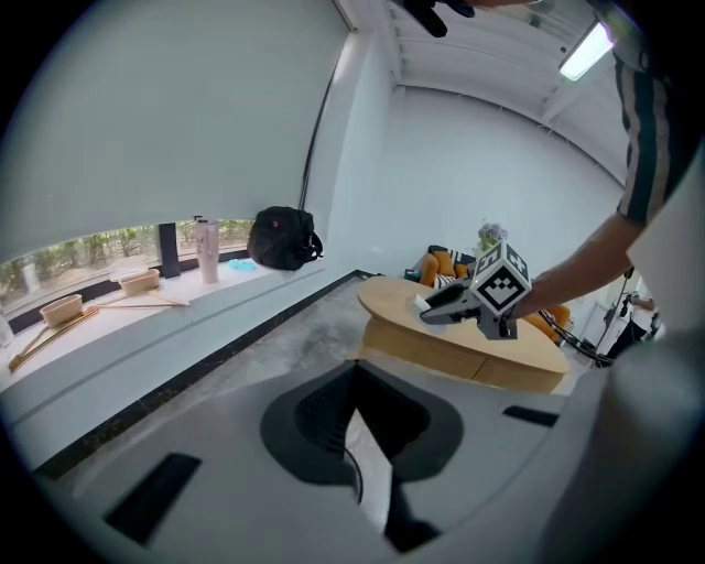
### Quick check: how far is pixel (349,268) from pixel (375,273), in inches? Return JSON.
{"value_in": 17.1}

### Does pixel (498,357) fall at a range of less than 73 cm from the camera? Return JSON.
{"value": true}

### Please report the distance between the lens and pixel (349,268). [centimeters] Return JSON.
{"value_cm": 191.7}

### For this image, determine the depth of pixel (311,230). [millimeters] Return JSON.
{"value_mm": 849}

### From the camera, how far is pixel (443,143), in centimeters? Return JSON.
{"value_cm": 147.5}

